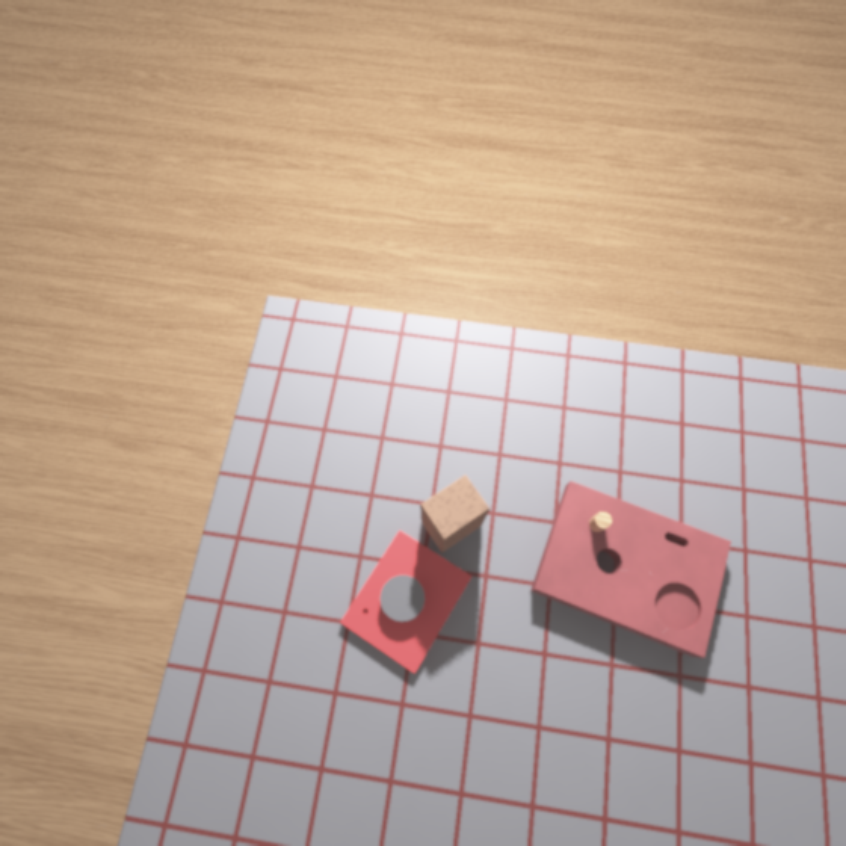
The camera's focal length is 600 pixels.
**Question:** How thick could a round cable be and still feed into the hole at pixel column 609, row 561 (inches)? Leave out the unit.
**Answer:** 1

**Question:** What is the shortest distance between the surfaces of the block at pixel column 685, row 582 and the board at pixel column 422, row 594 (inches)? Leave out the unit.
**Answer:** 2

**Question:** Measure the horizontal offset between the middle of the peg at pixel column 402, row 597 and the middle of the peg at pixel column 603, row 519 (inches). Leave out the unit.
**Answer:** 7

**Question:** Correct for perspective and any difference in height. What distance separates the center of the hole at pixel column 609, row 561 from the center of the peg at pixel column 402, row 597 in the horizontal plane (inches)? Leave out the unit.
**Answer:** 7

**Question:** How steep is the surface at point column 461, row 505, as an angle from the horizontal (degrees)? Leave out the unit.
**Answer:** 0

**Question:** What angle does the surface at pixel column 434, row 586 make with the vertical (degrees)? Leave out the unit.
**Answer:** 90

